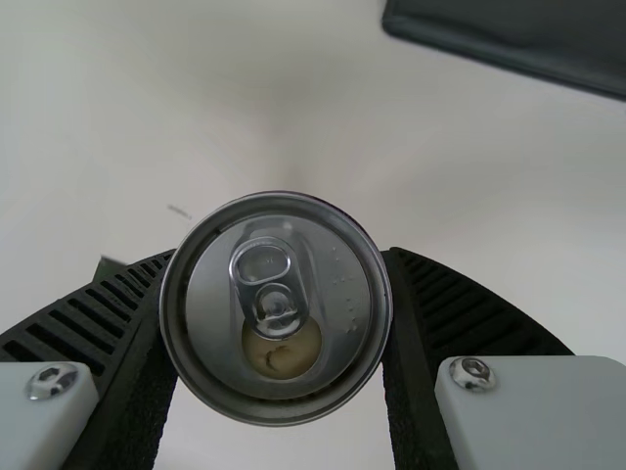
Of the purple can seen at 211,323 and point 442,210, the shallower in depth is the purple can seen at 211,323.
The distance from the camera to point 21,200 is 33 centimetres.
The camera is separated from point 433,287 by 10 centimetres.
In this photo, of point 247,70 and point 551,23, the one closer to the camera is point 551,23.
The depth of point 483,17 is 28 centimetres.
